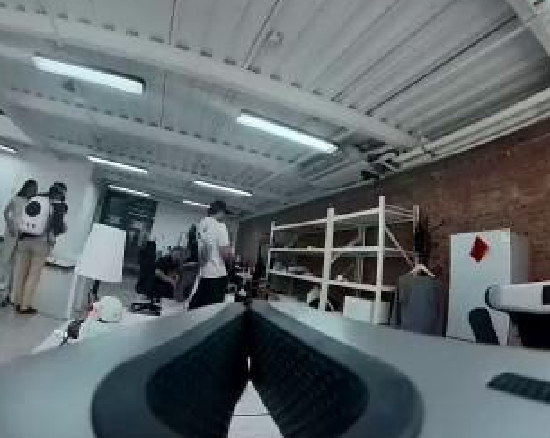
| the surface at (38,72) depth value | 2.43 m. |
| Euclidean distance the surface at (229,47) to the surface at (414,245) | 2.90 m. |
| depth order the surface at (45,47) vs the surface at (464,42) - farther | The surface at (45,47). |
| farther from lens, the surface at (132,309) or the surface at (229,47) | The surface at (132,309). |
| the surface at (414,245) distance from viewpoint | 3.07 m. |
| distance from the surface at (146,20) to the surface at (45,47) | 1.48 m. |
